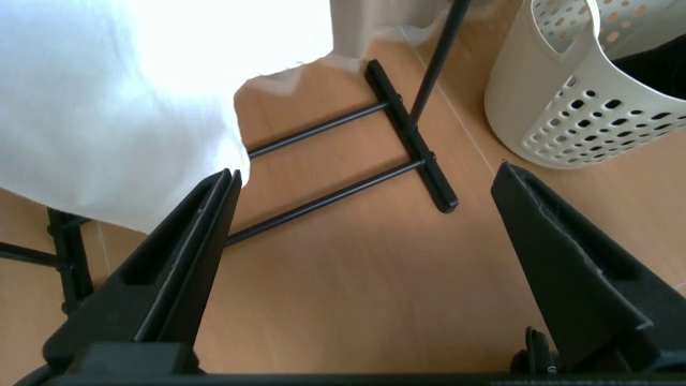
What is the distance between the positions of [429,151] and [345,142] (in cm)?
18.9

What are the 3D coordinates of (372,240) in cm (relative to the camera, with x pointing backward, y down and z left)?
(-73.3, 10.0, -6.6)

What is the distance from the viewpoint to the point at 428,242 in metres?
0.73

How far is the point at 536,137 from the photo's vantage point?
2.285ft

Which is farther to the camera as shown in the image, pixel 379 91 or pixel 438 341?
pixel 379 91

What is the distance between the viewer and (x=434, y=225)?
74.5 centimetres

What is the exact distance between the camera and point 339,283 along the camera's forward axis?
702 millimetres

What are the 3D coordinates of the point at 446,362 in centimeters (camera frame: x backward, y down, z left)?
(-65.2, 31.8, -19.7)

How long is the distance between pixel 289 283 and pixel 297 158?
276 mm

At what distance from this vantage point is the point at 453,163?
2.612 ft

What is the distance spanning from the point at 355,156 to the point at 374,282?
0.28 metres

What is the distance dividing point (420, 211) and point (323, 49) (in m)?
0.41

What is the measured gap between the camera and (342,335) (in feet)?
2.19

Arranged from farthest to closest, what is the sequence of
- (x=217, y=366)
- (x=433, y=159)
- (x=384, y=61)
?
(x=384, y=61) > (x=433, y=159) > (x=217, y=366)

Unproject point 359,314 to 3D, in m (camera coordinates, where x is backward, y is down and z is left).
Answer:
(-0.681, 0.237, -0.036)

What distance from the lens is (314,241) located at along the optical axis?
28.78 inches

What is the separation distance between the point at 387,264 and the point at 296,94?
459 millimetres

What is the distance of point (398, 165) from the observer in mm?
788

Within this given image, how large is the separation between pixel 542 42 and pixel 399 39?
0.44 metres

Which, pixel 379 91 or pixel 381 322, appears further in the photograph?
pixel 379 91

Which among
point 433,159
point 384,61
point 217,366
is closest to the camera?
point 217,366

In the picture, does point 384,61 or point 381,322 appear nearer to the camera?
point 381,322

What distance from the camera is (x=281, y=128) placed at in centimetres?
82.4
